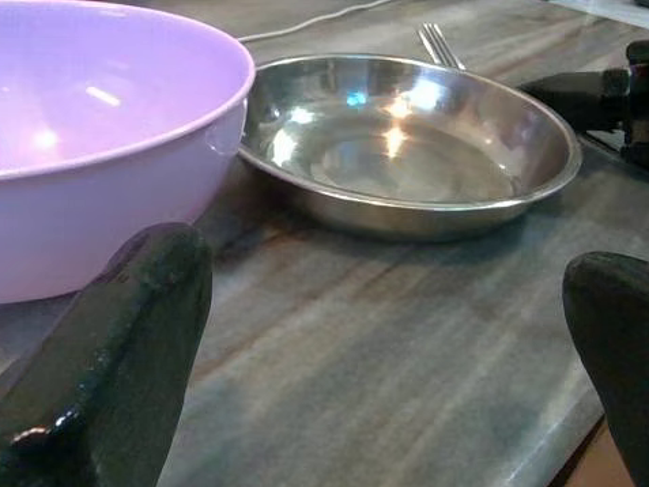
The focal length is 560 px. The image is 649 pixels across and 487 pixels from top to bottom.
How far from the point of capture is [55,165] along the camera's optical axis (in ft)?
0.367

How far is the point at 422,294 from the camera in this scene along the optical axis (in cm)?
18.2

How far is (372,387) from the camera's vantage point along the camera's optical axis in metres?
0.149

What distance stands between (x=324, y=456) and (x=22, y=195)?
87mm

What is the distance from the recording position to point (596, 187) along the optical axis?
250 millimetres

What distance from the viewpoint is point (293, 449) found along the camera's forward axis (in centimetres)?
13.2

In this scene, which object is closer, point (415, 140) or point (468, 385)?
point (468, 385)

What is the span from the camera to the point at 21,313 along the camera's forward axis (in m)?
0.160

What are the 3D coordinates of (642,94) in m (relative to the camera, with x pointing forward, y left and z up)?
(0.244, -0.148, 0.069)

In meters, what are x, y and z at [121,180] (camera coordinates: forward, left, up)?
(0.124, 0.045, 0.014)

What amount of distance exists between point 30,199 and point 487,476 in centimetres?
11.9

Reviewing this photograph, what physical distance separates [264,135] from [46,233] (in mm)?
127

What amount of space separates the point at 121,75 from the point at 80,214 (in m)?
0.107

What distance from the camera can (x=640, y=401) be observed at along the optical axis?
7.7 centimetres

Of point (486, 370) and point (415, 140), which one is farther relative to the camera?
point (415, 140)

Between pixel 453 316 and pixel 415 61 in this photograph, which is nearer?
pixel 453 316

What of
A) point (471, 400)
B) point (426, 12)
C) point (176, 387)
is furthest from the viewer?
point (426, 12)

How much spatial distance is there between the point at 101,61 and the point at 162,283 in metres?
0.166

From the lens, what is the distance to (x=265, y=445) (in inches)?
5.20

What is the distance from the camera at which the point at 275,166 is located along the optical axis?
18.7 cm

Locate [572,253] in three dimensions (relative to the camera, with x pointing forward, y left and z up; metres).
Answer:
(0.208, -0.096, -0.004)

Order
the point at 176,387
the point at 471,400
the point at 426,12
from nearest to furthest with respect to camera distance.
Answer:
the point at 176,387 → the point at 471,400 → the point at 426,12

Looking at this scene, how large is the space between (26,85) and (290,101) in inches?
4.28
